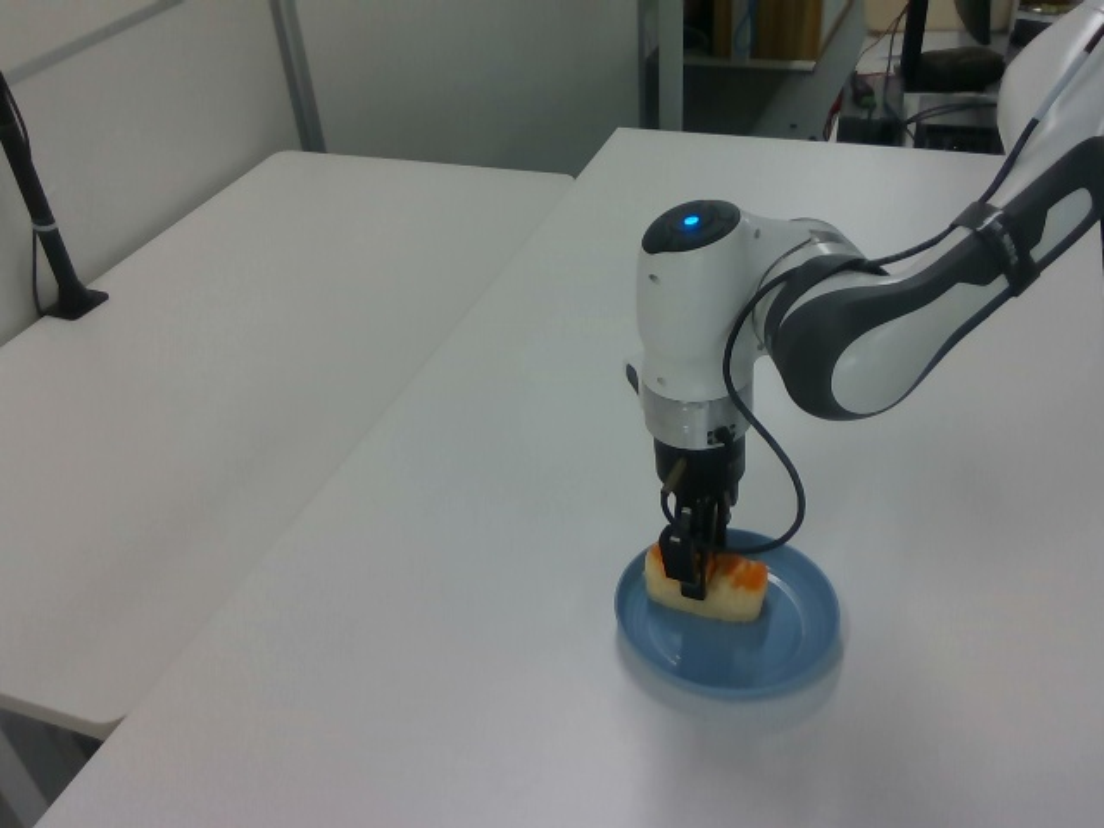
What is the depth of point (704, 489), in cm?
84.6
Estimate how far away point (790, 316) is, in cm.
72.0
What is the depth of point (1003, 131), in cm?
73.1
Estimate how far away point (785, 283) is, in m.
0.74
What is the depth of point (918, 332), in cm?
68.6
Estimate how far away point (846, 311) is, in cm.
68.2
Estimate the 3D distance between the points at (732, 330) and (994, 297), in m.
0.17
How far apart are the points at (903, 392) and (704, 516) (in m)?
0.23
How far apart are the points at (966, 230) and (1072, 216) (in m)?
0.07
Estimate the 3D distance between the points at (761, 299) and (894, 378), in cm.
11.7
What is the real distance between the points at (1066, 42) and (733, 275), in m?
0.27
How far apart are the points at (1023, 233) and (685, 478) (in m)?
0.31
